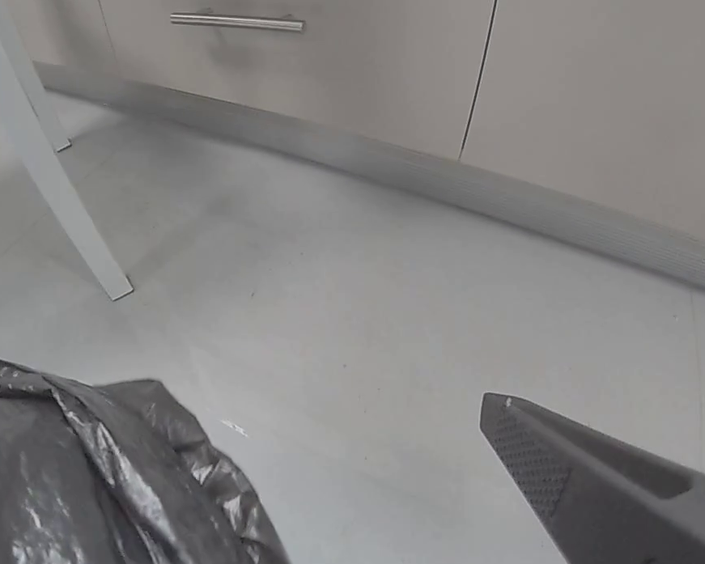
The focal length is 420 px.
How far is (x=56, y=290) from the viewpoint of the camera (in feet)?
1.31

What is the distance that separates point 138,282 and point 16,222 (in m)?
0.23

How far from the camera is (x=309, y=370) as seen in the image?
0.38 meters

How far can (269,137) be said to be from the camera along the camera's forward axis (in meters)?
0.54

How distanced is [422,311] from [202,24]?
356 millimetres

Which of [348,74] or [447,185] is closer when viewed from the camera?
[348,74]

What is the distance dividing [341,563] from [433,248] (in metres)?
0.32

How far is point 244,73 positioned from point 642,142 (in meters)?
0.38

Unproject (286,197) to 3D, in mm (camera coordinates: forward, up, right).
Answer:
(505, 102, -80)

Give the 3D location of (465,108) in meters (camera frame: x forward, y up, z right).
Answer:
(0.343, 0.145, 0.102)

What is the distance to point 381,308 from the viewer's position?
426 mm

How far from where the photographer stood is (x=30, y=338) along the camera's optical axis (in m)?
0.36

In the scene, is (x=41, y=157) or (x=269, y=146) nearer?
(x=41, y=157)

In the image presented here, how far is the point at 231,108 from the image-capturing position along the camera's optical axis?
0.52m

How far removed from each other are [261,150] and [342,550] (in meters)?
0.48

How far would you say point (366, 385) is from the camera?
0.38m

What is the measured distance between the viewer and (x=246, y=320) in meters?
0.41

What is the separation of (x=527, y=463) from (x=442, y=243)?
404mm

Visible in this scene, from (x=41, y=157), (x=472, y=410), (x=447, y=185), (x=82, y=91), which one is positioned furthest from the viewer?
(x=82, y=91)

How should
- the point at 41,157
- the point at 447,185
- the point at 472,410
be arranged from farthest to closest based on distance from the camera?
the point at 447,185
the point at 472,410
the point at 41,157

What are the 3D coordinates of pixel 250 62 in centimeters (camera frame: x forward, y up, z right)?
(38.1, 22.3, -10.0)

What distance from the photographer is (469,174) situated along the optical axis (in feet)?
1.52

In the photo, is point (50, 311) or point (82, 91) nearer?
point (50, 311)
